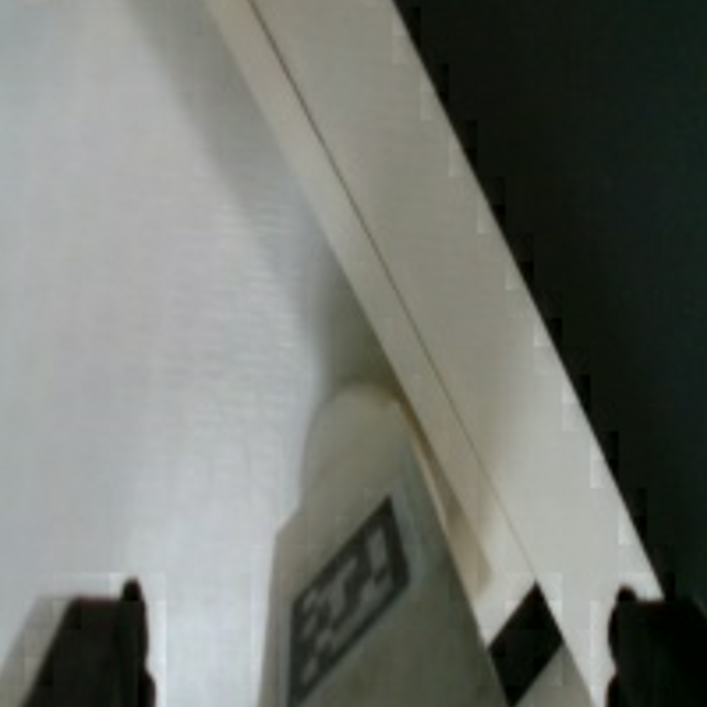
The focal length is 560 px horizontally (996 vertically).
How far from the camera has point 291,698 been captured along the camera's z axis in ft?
0.275

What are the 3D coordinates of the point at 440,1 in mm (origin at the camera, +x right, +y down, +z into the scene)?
(21, -48, 135)

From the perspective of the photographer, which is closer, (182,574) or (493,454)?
(493,454)

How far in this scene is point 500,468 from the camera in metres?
0.121

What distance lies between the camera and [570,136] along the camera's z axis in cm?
14.1

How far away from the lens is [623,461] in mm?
152

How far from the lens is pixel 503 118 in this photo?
0.140m

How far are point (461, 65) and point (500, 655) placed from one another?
0.293 ft

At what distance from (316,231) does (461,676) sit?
84mm

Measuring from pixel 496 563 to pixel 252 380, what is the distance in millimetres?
64

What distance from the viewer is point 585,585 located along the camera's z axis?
0.125 metres

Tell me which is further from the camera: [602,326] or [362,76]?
[602,326]

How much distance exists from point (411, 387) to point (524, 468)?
26 millimetres

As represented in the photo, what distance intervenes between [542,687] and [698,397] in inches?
2.37

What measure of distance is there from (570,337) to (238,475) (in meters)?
0.089

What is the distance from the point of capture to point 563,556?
0.407 feet

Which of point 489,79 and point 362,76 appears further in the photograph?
point 489,79

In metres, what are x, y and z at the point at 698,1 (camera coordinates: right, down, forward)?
(0.086, -0.049, 0.140)

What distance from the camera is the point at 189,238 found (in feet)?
0.453

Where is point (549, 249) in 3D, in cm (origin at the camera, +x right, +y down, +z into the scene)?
(5.0, -1.5, 14.4)

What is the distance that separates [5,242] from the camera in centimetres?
13.6
